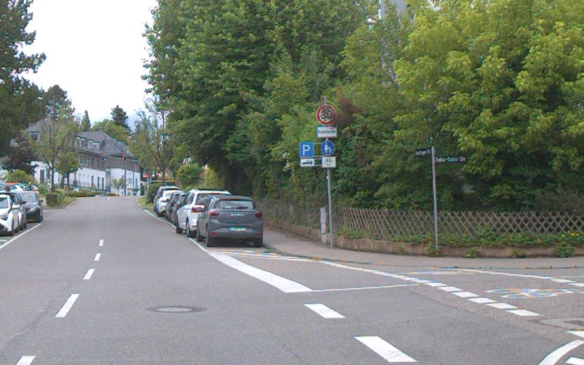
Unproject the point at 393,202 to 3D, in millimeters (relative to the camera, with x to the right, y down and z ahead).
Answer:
(2814, 527, 27688)

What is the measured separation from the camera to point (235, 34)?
45040mm

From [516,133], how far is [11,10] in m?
28.7

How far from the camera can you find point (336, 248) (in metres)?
28.4

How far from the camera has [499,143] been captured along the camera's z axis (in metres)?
24.5

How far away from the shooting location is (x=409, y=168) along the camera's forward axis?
89.3 ft

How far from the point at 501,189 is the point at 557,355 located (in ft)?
54.6

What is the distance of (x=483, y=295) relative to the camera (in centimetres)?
1381

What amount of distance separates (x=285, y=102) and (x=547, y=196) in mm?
14296

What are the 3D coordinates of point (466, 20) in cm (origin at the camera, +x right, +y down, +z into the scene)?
(420, -372, 2412)

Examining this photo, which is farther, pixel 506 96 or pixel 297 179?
pixel 297 179

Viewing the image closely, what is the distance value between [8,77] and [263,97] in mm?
11664

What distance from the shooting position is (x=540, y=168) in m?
25.2

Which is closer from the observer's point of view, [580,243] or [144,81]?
[580,243]

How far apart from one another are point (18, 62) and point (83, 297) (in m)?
33.2

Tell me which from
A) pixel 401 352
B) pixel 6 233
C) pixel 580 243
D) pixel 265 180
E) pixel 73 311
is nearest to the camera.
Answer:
pixel 401 352

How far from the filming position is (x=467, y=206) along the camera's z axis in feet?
91.9

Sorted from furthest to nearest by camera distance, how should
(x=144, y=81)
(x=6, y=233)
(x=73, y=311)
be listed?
(x=144, y=81), (x=6, y=233), (x=73, y=311)

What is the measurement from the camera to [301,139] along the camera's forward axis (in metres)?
31.6

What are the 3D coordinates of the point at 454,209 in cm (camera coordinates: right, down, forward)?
(450, 71, 2777)

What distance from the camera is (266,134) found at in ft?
122

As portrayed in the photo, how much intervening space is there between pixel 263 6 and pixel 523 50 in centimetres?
2255

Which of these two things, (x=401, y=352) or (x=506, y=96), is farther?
(x=506, y=96)
